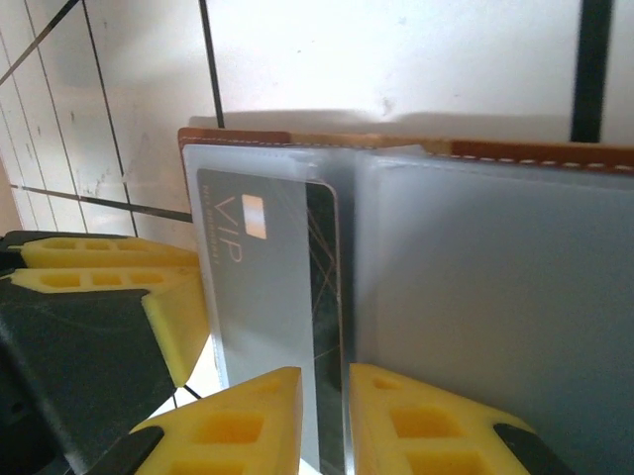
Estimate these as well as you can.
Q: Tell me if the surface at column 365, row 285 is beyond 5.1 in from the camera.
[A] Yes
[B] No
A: [B]
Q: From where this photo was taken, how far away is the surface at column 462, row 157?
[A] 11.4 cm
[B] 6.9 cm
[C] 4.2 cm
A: [B]
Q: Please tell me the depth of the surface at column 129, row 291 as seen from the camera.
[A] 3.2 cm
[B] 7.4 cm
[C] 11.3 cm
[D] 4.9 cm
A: [C]
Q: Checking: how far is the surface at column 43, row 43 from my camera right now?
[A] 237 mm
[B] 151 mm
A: [A]
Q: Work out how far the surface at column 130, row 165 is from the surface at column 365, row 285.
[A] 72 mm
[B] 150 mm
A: [B]
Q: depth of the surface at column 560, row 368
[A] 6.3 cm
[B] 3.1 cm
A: [A]
